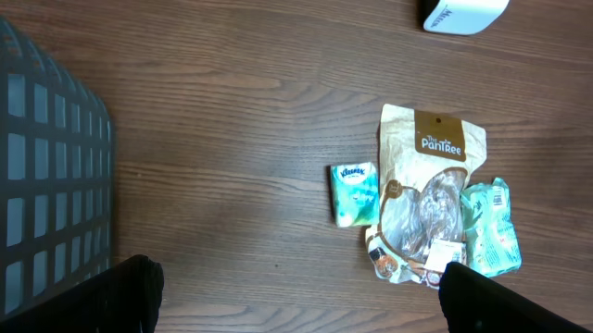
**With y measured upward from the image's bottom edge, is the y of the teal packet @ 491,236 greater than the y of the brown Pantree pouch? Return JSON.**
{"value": "no"}

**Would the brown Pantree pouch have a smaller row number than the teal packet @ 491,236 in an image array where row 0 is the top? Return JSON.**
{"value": "yes"}

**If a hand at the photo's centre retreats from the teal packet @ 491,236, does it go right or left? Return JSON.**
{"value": "left"}

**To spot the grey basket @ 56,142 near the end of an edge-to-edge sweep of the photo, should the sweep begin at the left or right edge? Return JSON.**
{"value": "right"}

